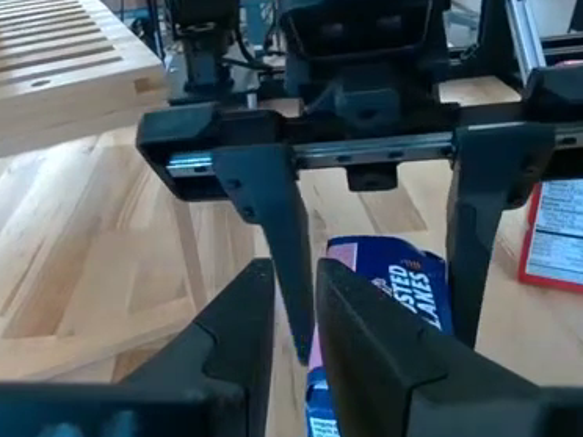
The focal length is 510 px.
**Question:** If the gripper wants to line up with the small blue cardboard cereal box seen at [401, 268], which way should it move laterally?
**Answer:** right

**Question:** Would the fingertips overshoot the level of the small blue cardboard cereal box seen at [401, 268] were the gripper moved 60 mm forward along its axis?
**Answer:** Yes.

